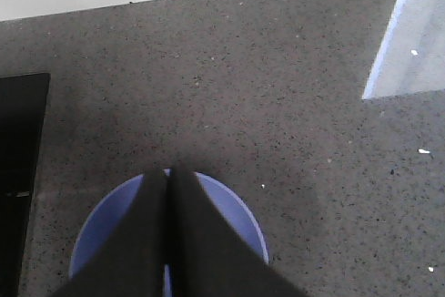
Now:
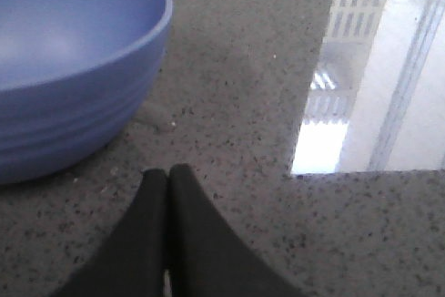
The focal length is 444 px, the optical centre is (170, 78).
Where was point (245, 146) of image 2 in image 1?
[316, 293]
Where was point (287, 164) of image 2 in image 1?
out of view
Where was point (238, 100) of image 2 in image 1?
[311, 242]
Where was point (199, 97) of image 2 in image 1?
[284, 241]
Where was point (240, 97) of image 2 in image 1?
[312, 239]
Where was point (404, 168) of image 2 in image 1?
out of view
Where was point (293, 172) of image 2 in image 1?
out of view
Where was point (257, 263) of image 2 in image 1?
on the gripper
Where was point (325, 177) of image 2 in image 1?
out of view
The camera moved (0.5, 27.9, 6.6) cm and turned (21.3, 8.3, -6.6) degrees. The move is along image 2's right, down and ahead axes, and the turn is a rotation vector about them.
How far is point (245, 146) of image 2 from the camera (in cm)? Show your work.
In image 1: (316, 293)
Lens distortion: small
With the camera's turn undone = (316, 293) rotated by (-21.3, -8.3, 6.6) degrees = (238, 559)
Parallax in y = 559 - 146 = 413 px
Pixels from centre = 559 - 78 = 481 px
Depth = (focal length * move down - pixels from centre * move ahead) / parallax = (444 * 27.9 - 481 * 6.6) / 413 = (12387.6 - 3174.6) / 413 = 9213 / 413 = 22.3 cm
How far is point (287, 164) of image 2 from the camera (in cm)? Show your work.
In image 1: out of view, so can't triangulate
Estimated depth: about 21.6 cm
